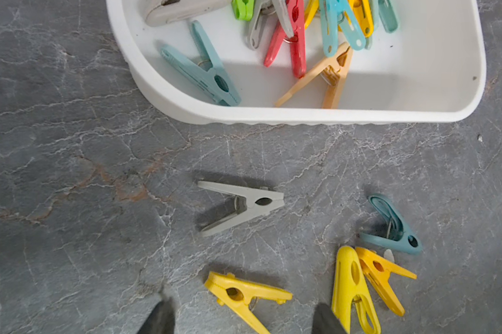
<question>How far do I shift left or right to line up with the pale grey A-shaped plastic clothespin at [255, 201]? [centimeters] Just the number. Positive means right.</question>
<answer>1.0</answer>
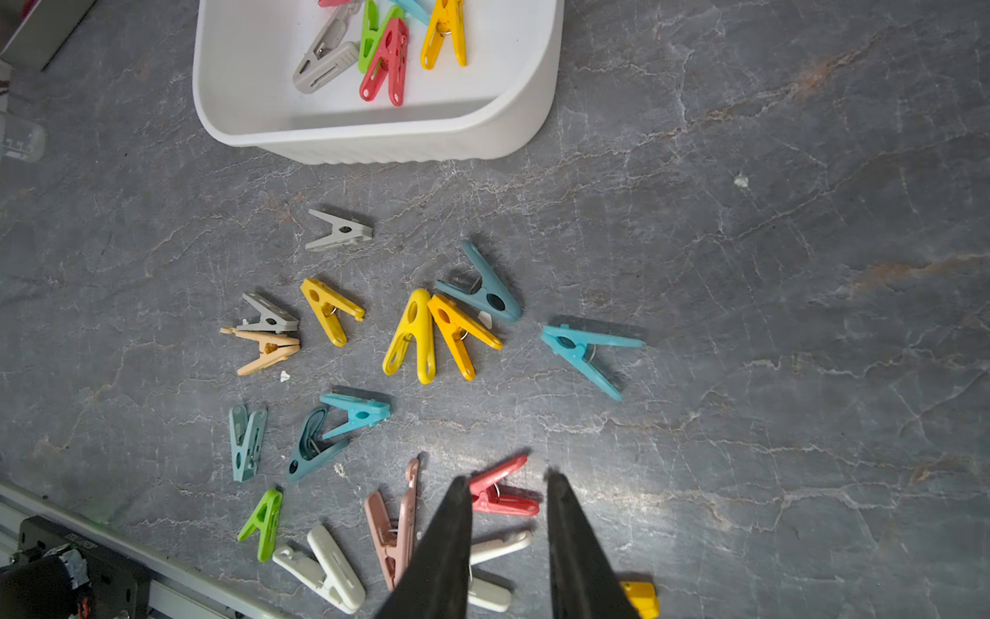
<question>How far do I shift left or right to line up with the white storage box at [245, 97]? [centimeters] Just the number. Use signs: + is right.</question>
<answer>-18.8</answer>
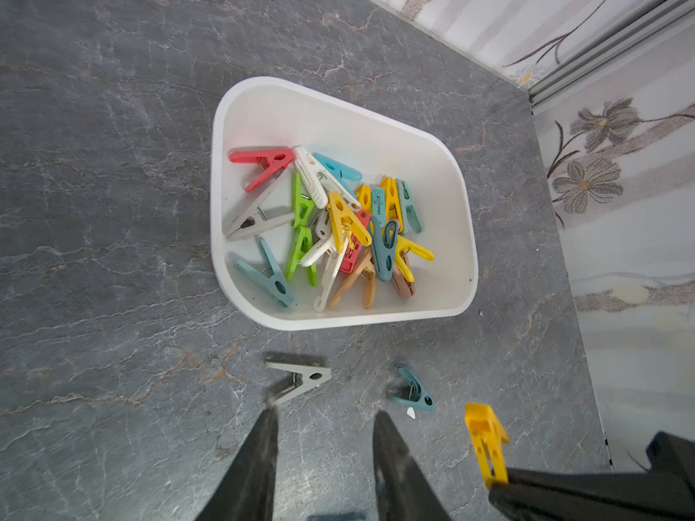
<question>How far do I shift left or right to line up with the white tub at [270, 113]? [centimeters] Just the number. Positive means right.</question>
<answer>-3.9</answer>
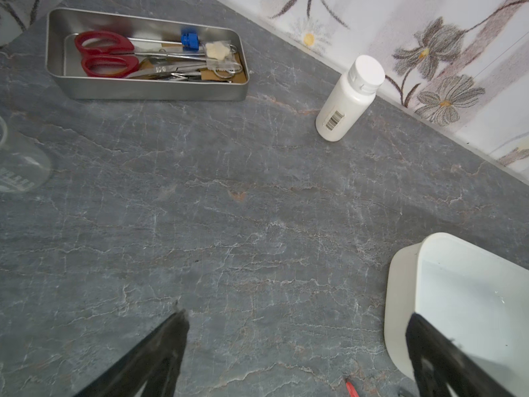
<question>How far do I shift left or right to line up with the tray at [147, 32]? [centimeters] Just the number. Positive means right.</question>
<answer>-18.2</answer>
